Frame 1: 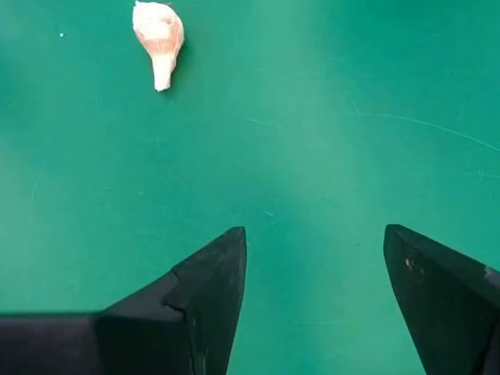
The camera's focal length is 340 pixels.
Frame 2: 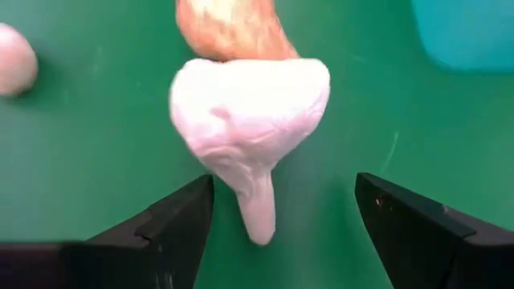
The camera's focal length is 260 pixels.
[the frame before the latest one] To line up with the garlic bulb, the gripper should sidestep left.
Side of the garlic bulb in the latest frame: left.
